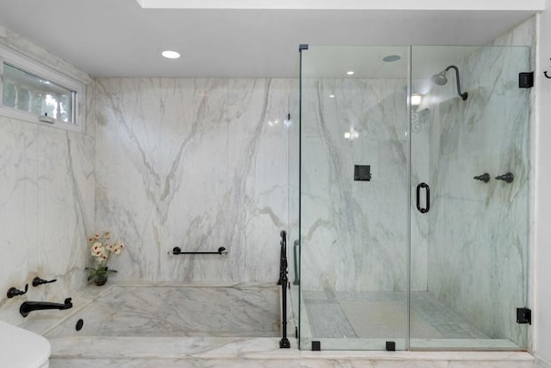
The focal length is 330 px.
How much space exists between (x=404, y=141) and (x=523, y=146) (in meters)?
0.65

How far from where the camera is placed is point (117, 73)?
8.97 ft

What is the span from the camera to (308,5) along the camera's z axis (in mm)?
1680

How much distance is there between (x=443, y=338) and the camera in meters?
1.89

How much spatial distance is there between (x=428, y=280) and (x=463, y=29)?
151cm

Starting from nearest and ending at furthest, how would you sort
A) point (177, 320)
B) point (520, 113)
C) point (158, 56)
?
point (520, 113)
point (158, 56)
point (177, 320)

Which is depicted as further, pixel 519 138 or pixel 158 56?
pixel 158 56

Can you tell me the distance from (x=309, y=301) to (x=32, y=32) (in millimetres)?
2283

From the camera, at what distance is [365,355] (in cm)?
177

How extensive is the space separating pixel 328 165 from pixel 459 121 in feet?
3.01

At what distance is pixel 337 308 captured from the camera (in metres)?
1.97

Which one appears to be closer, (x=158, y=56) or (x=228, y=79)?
(x=158, y=56)

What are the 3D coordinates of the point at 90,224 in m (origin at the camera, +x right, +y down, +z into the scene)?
(-1.58, 0.35, 2.83)

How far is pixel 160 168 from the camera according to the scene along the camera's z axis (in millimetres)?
2900

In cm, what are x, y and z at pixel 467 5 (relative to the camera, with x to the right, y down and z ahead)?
(99, -92, 170)

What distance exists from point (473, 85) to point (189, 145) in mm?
2162

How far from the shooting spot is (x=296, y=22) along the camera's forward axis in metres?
1.81

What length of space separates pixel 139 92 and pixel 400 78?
7.05 feet

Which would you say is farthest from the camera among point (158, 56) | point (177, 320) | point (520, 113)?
point (177, 320)

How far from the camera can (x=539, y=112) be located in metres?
1.78

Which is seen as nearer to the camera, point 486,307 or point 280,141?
point 486,307

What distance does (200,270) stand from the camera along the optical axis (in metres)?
2.92

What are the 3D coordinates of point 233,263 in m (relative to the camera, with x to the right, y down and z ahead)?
(-0.37, 0.70, 2.91)
